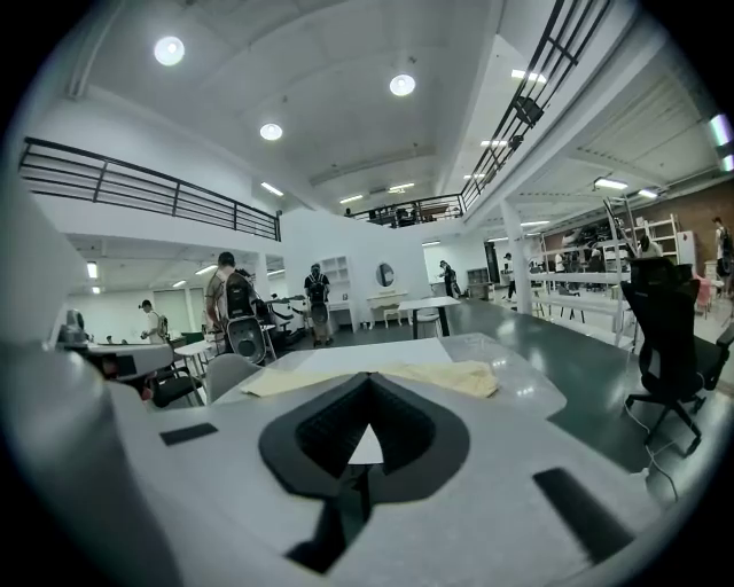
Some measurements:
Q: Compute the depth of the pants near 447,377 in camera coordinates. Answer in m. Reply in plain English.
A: The pants near 447,377 lies at roughly 0.50 m from the camera.
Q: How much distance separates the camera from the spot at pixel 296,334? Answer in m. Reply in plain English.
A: The distance between the lens and the spot at pixel 296,334 is 3.71 m.
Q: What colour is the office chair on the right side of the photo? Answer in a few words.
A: Black
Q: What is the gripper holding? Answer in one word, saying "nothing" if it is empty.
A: Nothing
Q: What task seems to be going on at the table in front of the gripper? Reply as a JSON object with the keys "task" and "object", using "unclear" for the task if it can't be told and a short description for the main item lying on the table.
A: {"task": "unclear", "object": "pale yellow cloth-like item"}
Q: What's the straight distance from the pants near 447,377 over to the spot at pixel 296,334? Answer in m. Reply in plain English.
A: Measured point to point, the pants near 447,377 and the spot at pixel 296,334 are 3.82 m apart.
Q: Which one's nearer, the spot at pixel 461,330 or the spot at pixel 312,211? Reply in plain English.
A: Comparing how far the spot at pixel 461,330 and the spot at pixel 312,211 are from the camera, the nearer is the spot at pixel 461,330.
